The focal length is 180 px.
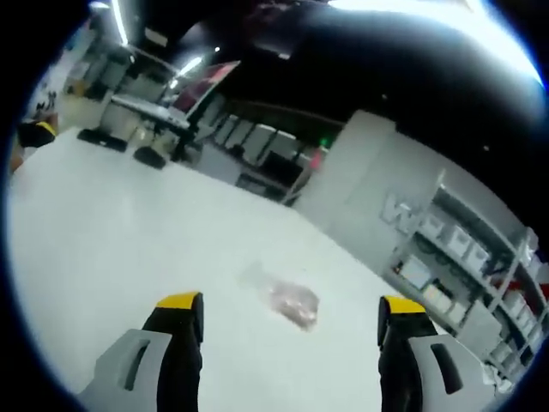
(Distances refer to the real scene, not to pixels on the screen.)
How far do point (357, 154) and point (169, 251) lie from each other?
3.298m

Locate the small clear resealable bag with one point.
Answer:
[292, 302]

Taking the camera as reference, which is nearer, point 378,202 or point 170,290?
point 170,290

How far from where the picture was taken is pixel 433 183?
2.283 m

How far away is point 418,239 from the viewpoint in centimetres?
229.7

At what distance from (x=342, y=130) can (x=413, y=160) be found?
146.0cm

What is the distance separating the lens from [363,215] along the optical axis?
111.92 inches

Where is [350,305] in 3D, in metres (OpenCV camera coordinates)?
(0.145, 0.207, 0.353)

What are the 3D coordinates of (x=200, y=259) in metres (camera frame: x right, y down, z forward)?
(-0.118, 0.064, 0.225)

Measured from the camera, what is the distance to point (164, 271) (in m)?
0.163

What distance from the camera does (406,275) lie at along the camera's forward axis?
6.391 feet

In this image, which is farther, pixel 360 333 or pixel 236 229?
pixel 236 229

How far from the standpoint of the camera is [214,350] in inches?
4.66

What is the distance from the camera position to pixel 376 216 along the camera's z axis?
8.980ft

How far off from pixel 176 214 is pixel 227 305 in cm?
19.1

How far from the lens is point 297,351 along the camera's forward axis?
16.8 cm

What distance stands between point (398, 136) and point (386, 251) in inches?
81.77
